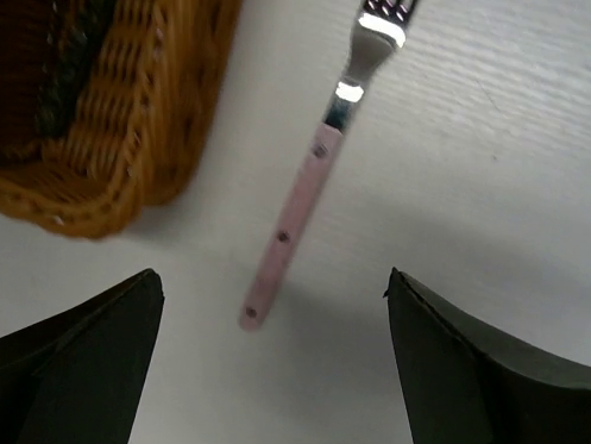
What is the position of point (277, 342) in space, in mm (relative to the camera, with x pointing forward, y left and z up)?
(253, 10, -66)

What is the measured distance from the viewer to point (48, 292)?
0.966 feet

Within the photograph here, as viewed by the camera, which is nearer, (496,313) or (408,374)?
(408,374)

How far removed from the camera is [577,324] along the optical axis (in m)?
0.209

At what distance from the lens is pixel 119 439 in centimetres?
11.2

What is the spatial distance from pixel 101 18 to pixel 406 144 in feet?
0.547

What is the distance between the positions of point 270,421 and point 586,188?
0.653ft

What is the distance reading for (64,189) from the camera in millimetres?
225

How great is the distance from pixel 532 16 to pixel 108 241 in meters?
0.246

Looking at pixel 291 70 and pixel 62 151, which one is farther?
pixel 62 151

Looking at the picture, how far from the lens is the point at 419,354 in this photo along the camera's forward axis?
112 millimetres

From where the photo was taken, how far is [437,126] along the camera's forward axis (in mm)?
215

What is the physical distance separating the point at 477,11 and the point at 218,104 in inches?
5.12

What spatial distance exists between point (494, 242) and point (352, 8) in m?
0.127

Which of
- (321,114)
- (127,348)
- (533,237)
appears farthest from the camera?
(321,114)

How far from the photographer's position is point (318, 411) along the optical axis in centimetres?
25.1

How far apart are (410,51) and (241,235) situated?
4.85 inches

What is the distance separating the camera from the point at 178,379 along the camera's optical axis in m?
0.274

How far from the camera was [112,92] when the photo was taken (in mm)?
251

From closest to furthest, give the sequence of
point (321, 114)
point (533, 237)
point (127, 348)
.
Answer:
point (127, 348), point (533, 237), point (321, 114)

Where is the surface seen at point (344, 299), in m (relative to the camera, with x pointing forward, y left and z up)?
(0.239, -0.025, -0.040)

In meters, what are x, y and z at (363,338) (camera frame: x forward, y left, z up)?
(0.238, -0.035, -0.060)

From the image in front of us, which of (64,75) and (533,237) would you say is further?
(64,75)
